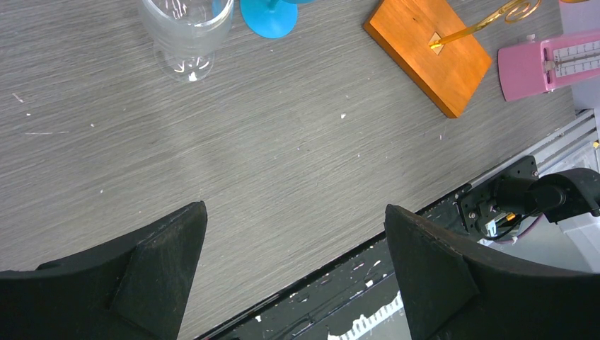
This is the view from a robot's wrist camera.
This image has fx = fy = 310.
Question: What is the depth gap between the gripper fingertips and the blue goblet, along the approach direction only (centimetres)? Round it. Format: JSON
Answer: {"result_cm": 31}

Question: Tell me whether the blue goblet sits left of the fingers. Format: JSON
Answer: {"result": true}

